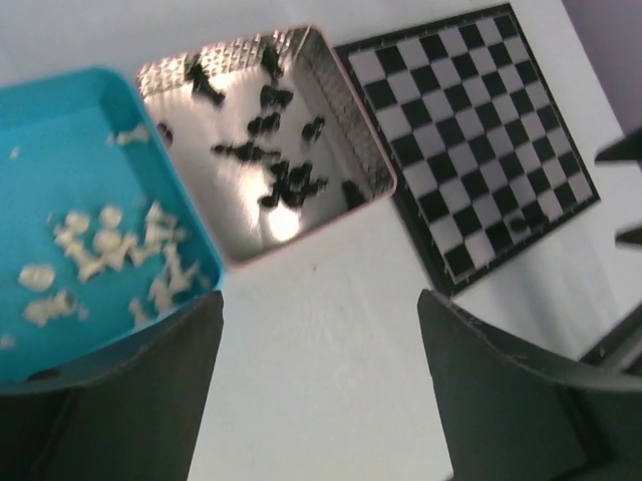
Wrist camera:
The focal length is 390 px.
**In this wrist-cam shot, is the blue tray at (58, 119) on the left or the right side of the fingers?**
left

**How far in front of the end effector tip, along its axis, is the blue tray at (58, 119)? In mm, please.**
190 millimeters

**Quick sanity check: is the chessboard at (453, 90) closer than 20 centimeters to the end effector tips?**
nope

